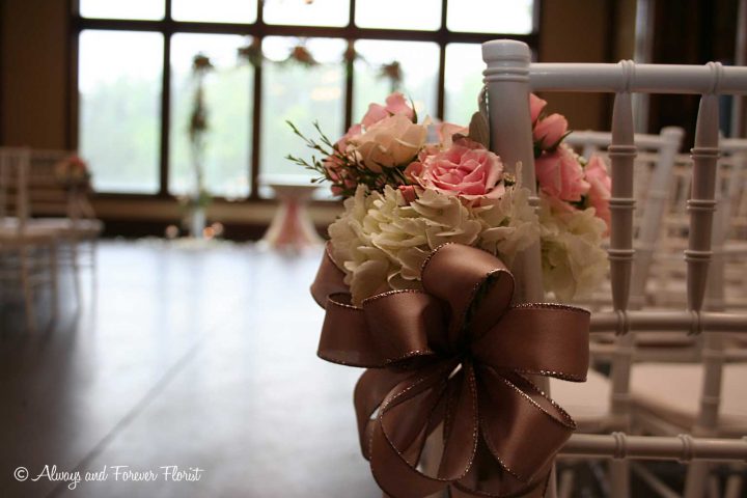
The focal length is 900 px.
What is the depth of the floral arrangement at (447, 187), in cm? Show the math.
Edge pixels: (292, 161), (601, 159)
True size ≈ 30.4 cm
Size in the image = √((601 - 292)² + (161 - 159)²) = 309 px
Distance from the camera = focal length · true size / size in the image = 900 · 30.4 / 309 = 88.5 cm
